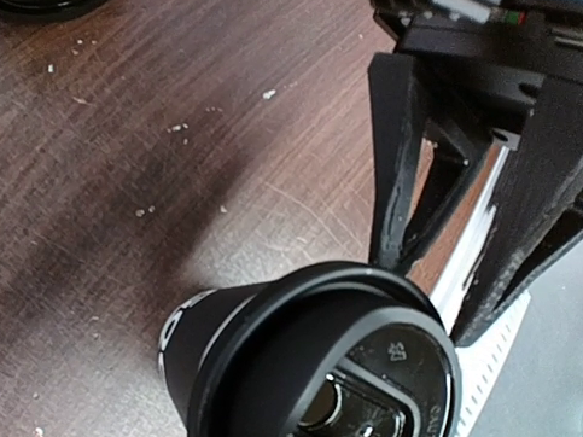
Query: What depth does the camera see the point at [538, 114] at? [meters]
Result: ~0.087 m
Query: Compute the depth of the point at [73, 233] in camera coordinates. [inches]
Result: ~6.8 in
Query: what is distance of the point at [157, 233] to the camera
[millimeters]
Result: ~194 mm
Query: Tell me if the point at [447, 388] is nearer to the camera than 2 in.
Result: nope
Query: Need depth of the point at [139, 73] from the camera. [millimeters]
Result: ~198 mm
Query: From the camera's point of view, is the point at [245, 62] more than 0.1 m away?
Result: yep
